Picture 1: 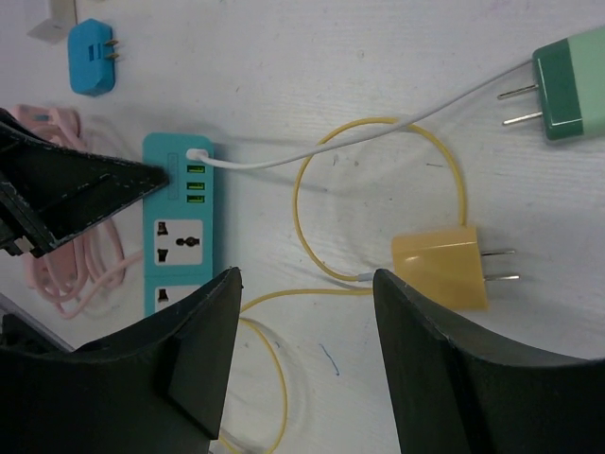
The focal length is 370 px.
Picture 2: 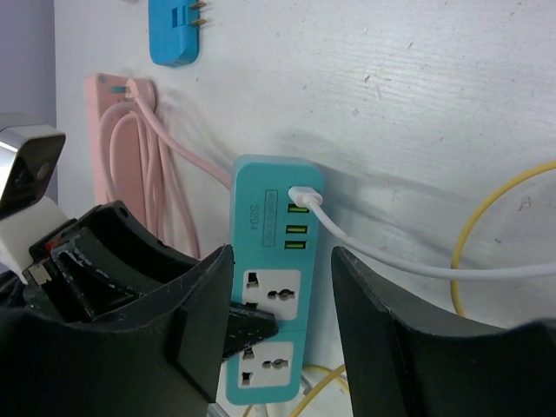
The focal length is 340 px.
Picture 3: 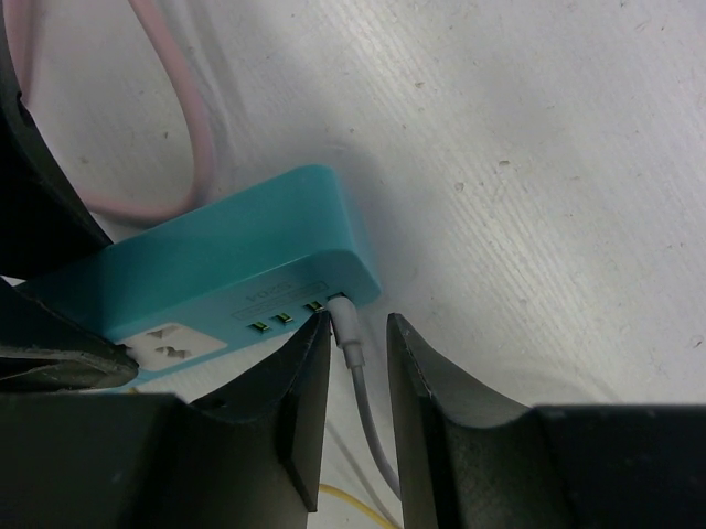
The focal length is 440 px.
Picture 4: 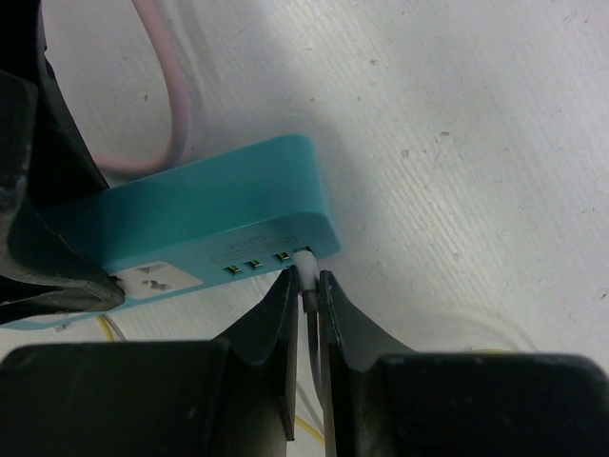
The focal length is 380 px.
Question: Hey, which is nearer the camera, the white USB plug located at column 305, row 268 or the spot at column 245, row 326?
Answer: the spot at column 245, row 326

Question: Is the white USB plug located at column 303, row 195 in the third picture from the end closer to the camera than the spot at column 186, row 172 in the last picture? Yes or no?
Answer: no

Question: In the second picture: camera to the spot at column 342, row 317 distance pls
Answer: 12.1cm

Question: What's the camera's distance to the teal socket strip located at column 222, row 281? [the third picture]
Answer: 12.5cm

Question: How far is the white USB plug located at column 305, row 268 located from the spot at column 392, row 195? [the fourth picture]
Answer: 5.9cm

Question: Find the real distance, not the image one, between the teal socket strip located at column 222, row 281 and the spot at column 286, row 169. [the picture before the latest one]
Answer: 6.9cm

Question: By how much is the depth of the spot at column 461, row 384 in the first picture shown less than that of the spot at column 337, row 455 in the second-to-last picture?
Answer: 12.8cm

